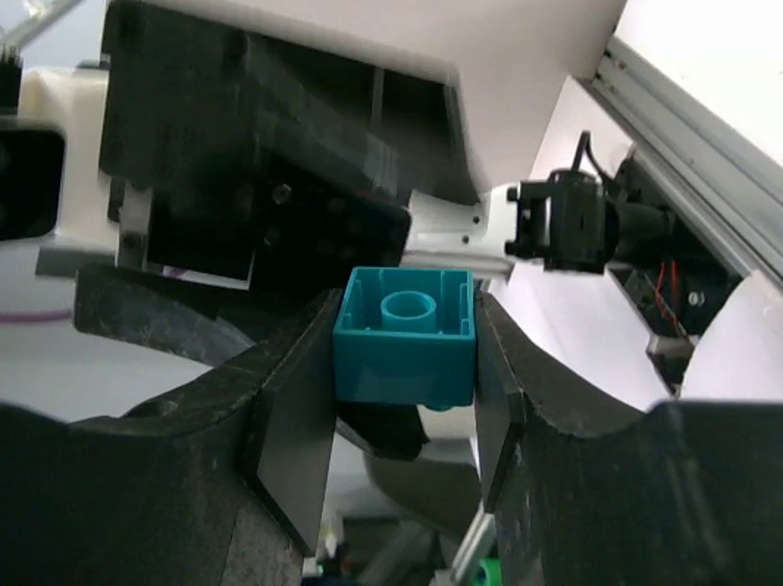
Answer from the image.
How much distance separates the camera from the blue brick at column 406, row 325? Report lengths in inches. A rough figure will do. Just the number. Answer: 5
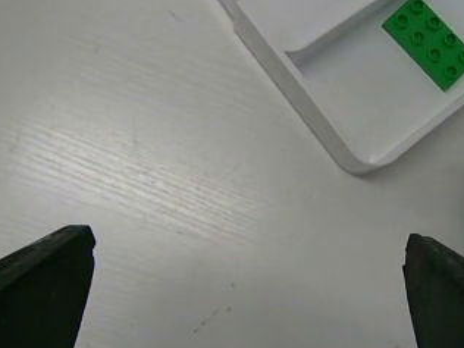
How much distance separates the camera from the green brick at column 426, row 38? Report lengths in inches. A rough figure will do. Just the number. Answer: 15
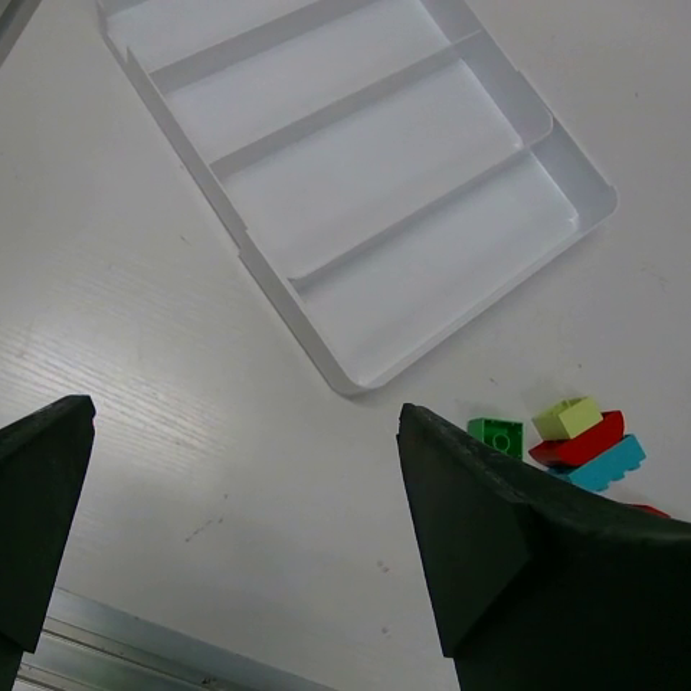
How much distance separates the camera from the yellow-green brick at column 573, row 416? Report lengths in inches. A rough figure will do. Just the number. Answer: 16
